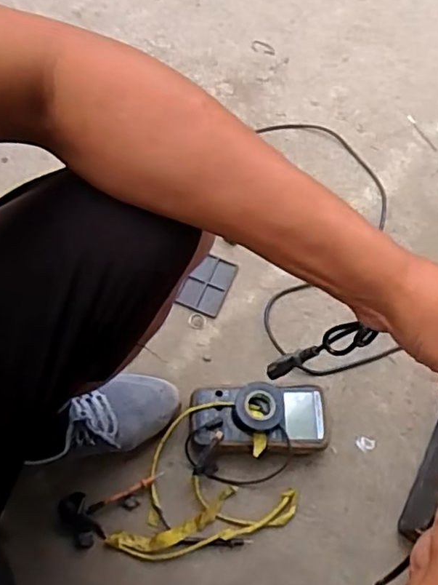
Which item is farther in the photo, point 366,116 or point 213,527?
point 366,116

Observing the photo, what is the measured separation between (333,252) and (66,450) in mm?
456

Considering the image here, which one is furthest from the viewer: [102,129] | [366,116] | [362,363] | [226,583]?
[366,116]

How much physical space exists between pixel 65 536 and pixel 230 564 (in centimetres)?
20.0

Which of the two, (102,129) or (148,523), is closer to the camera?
(102,129)

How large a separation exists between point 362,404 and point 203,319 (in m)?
0.248

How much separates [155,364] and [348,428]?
27.5 cm

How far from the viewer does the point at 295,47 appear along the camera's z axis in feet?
3.349

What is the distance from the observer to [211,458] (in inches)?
28.51

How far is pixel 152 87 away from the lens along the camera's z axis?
12.61 inches

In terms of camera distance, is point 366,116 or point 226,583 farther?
point 366,116

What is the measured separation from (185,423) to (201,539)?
14.0 cm

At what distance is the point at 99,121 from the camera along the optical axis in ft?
1.049

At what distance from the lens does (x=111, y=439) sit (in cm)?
68.7

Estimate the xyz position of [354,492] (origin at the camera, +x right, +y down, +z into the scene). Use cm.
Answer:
(17.4, 25.6, 74.0)

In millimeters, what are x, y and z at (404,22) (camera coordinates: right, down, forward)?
(347, -505, 1072)

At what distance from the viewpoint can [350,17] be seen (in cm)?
106.2

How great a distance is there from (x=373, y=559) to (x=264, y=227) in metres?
0.546

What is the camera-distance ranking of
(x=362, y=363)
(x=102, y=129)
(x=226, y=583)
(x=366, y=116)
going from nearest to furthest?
(x=102, y=129) < (x=226, y=583) < (x=362, y=363) < (x=366, y=116)

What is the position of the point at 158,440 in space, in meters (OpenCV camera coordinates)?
(-0.078, 0.189, 0.733)

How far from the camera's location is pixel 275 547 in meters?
0.704

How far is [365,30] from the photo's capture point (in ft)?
3.428

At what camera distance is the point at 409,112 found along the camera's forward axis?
3.203 ft
